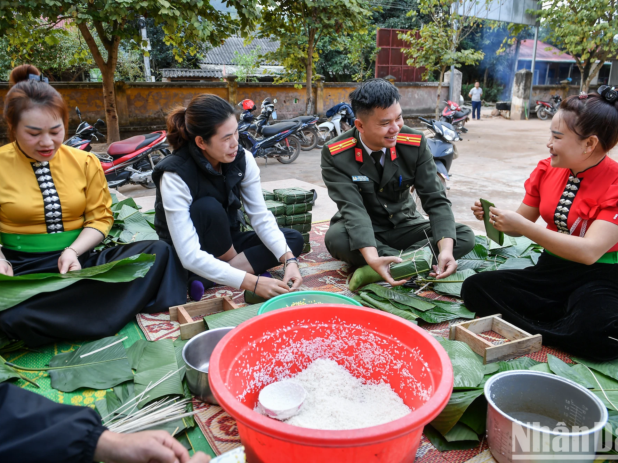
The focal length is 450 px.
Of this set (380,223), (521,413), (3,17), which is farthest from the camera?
(3,17)

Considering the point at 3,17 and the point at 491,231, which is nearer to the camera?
the point at 491,231

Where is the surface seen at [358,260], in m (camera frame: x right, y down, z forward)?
(0.25, 0.15, 2.32)

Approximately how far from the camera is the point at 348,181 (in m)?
2.27

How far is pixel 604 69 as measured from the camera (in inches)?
808

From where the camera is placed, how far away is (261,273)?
2294 mm

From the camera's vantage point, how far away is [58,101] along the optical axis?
5.57ft

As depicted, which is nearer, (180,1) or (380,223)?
(380,223)

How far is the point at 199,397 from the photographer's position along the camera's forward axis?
4.55 ft

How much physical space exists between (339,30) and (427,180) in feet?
22.0

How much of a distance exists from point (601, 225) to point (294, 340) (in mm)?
1101

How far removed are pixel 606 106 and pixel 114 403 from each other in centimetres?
183

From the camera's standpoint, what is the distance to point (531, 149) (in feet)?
26.1

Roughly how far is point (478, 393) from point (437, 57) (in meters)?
11.8

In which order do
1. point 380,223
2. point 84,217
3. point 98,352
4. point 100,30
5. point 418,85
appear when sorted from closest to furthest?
point 98,352 < point 84,217 < point 380,223 < point 100,30 < point 418,85

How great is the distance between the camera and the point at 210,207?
1.98 metres

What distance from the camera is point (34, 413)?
0.80 metres

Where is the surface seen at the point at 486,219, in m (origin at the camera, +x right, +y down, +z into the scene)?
(0.75, -0.05, 1.91)

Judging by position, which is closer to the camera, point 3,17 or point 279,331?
point 279,331

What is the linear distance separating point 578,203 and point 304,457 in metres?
1.36

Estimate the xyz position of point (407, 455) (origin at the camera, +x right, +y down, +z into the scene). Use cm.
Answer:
(22, 50, 102)

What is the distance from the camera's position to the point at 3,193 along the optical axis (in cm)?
171

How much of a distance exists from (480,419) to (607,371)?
547 millimetres
